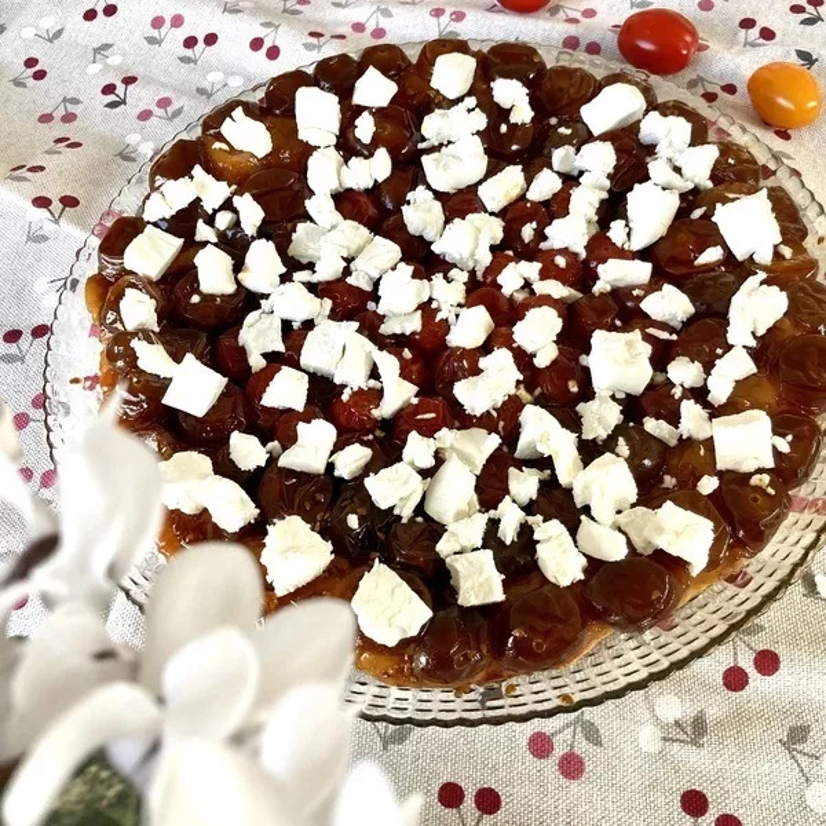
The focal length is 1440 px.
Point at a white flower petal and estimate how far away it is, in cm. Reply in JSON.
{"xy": [102, 515], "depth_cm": 28.0}
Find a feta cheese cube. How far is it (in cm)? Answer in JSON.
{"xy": [388, 607], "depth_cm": 44.0}
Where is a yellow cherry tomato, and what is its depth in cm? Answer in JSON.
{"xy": [785, 95], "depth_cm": 59.0}
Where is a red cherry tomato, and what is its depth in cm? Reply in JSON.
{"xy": [658, 40], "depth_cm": 60.8}
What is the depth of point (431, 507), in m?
0.467
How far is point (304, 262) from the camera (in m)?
0.525
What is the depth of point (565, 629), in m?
0.441
